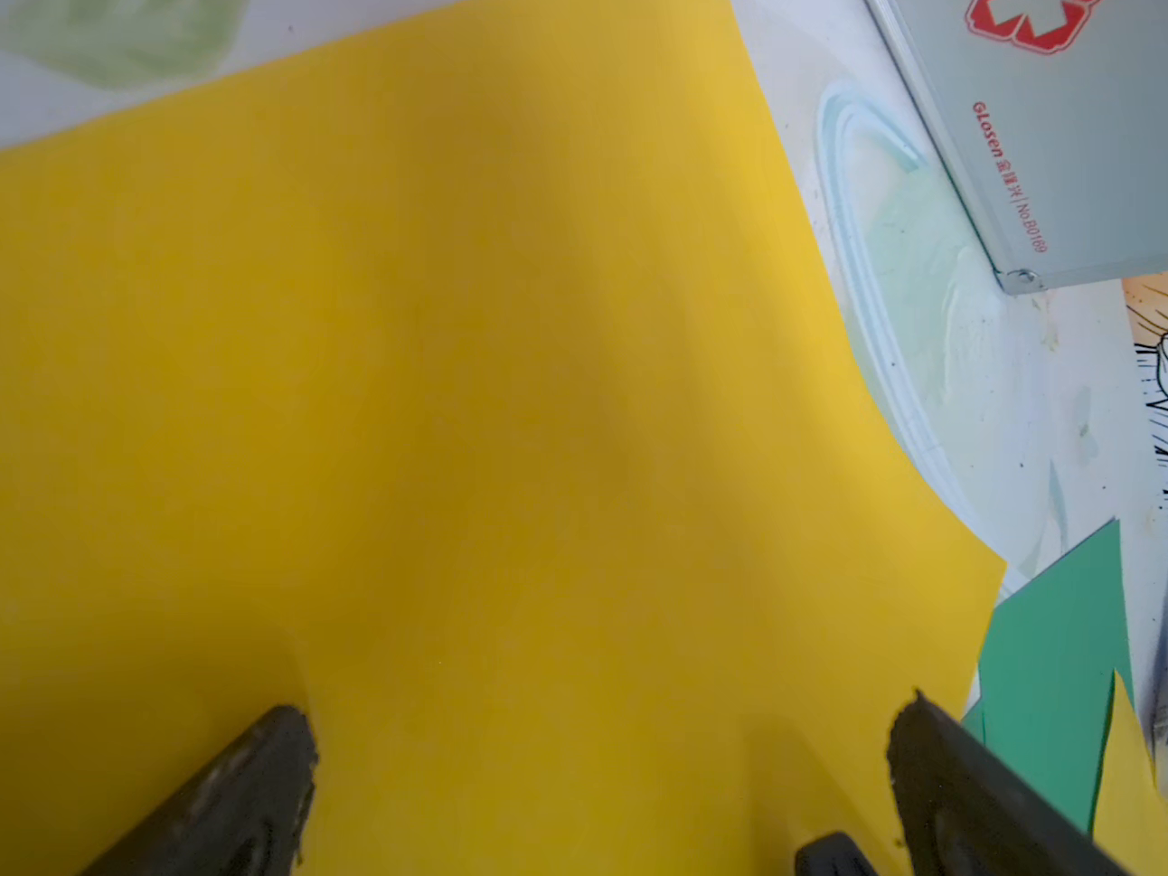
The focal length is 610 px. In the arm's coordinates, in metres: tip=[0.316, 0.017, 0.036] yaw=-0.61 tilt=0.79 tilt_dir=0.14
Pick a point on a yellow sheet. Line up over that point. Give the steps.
Yellow sheet: pixel (341, 388)
Where the gripper would land: (519, 681)
Offset right in the image ~ -0.034 m
Offset up in the image ~ 0.053 m
Image right, in the arm's axes = (cos(yaw), sin(yaw)) = (cos(-0.61), sin(-0.61)) = (0.820, -0.573)
Image up, in the arm's axes = (-sin(yaw), cos(yaw)) = (0.573, 0.820)
Move = offset right * image right + offset up * image up = -0.034 * (0.820, -0.573) + 0.053 * (0.573, 0.820) = (0.002, 0.063) m
Goal = tip + move = (0.316, 0.017) + (0.002, 0.063) = (0.318, 0.080) m
Distance to move = sqrt(0.002**2 + 0.063**2) = 0.063 m
Lined up before the move (within 0.02 m)? 0.063 >= 0.02, so no
